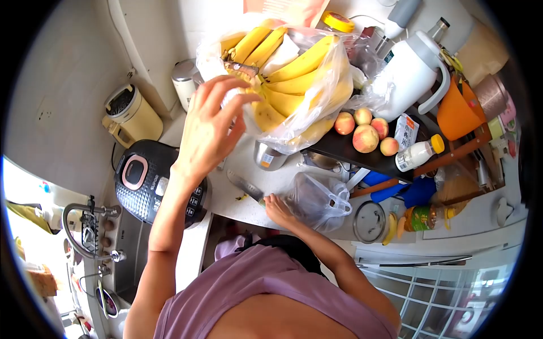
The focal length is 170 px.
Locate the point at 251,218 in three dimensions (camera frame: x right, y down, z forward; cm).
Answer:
(-6.4, 20.9, 66.0)

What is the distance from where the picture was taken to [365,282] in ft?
0.80

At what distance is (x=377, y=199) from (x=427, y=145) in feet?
1.65

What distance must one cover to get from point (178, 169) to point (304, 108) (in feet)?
0.68

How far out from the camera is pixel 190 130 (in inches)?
7.99

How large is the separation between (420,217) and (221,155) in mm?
951

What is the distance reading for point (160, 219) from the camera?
245 millimetres

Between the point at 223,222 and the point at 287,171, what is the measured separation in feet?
2.49

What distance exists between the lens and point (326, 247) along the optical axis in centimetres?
41.2

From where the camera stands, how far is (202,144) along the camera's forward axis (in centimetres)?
19.8

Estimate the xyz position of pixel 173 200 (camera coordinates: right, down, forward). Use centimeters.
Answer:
(-14.4, 5.3, 23.4)

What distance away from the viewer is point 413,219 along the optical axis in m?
0.64

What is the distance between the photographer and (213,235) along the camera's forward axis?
3.992 feet

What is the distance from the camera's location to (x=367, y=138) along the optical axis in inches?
12.40

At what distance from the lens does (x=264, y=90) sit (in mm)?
272

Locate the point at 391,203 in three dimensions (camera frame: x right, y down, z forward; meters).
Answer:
(0.668, 0.206, 0.752)
